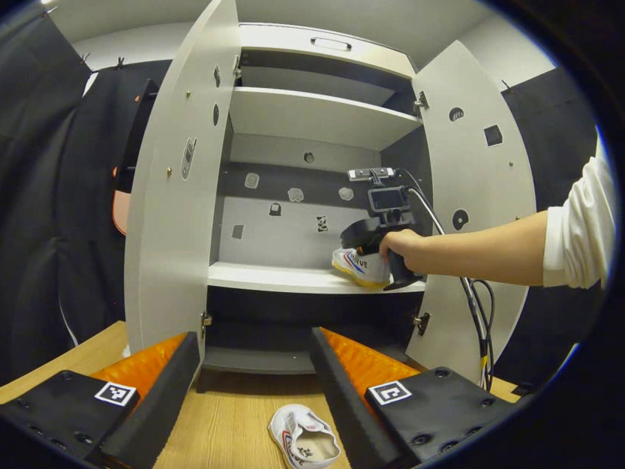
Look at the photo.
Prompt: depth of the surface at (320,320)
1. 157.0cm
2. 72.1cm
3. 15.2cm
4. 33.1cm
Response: 2. 72.1cm

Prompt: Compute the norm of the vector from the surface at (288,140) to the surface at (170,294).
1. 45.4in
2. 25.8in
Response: 2. 25.8in

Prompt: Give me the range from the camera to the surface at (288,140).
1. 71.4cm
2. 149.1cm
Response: 1. 71.4cm

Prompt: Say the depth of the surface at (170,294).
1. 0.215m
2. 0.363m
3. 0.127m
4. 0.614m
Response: 1. 0.215m

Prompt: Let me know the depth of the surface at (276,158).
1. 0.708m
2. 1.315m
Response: 1. 0.708m

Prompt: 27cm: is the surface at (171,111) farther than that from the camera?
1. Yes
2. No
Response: 2. No

